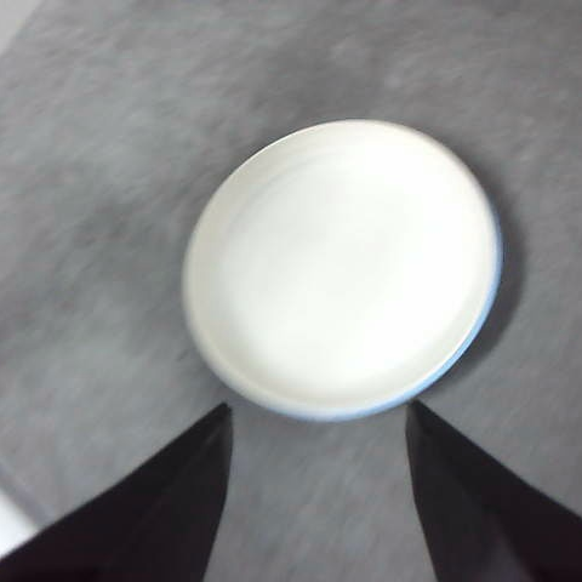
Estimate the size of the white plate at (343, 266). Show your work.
Actual span ≈ 20.2 cm
Edge pixels: (215, 370), (466, 169)
Apparent span = √((466 - 215)² + (370 - 169)²) = 322 px
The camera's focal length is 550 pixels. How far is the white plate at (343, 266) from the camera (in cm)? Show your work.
Distance = focal length · actual span / apparent span = 550 · 20.2 / 322 = 34.5 cm
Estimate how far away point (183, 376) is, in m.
0.392
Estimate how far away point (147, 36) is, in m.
0.561
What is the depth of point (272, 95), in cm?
46.4
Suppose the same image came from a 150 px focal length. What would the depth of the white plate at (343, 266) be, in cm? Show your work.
Distance = focal length · actual span / apparent span = 150 · 20.2 / 322 = 9.4 cm
